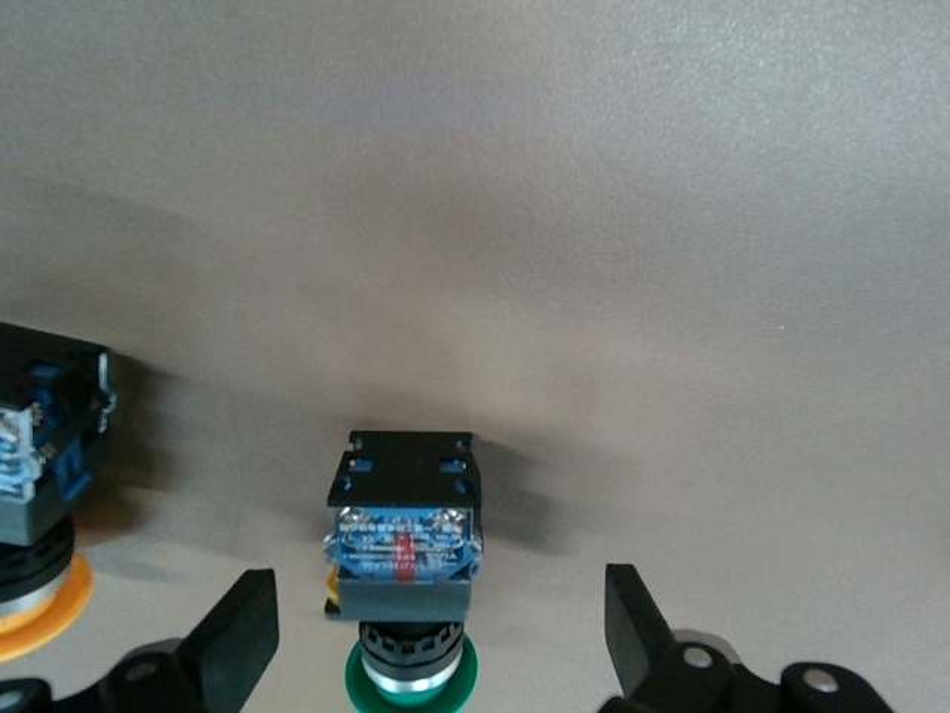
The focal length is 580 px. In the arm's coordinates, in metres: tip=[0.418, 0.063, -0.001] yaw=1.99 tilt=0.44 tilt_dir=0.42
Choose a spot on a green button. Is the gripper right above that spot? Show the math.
Green button: pixel (403, 571)
Spot straight below the gripper: (443, 580)
Gap right in the picture ≈ -0.007 m
Gap up in the picture ≈ 0.025 m
Picture right, in the arm's axes = (cos(yaw), sin(yaw)) = (cos(1.99), sin(1.99)) = (-0.407, 0.913)
Picture up, in the arm's axes = (-sin(yaw), cos(yaw)) = (-0.913, -0.407)
Move = gap right × picture right + gap up × picture up = -0.007 × (-0.407, 0.913) + 0.025 × (-0.913, -0.407) = (-0.020, -0.017) m
New position = tip + move = (0.418, 0.063) + (-0.020, -0.017) = (0.398, 0.046) m
Distance to move = √((-0.020)² + (-0.017)²) = 0.026 m
Lined up (within 0.02 m)? 0.026 ≥ 0.02, so no
